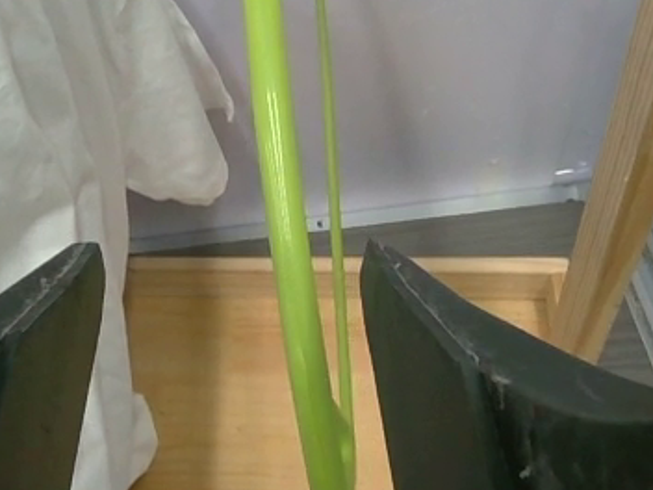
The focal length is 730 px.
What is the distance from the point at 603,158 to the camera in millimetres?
368

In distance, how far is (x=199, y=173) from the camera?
58.2 cm

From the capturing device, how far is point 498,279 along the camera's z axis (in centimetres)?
66.0

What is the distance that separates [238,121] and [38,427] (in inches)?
23.06

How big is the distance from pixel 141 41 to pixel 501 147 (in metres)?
0.392

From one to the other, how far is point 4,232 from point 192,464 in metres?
0.342

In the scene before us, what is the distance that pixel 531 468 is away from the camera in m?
0.069

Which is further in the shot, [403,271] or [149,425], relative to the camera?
[149,425]

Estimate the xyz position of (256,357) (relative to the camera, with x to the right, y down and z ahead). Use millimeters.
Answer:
(-65, 102, 675)

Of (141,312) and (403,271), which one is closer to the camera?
(403,271)

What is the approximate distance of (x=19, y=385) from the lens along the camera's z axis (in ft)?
0.306

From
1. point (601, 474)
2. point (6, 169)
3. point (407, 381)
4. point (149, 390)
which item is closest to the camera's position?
point (601, 474)

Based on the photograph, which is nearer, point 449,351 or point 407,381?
point 449,351

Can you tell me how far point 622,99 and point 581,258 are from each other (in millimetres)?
124

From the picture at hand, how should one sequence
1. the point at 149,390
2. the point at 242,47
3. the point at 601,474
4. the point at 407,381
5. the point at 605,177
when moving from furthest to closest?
the point at 149,390 → the point at 242,47 → the point at 605,177 → the point at 407,381 → the point at 601,474

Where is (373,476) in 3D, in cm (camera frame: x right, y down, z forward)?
(3.5, 18.2, 60.4)

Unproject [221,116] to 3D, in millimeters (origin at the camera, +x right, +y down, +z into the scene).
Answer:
(-97, -119, 660)

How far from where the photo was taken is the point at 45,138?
350mm

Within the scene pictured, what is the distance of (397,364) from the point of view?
121 millimetres

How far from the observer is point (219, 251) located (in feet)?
2.554

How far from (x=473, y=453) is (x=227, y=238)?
71.6 centimetres

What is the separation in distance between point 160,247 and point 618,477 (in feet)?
2.508

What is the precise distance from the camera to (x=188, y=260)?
0.694m
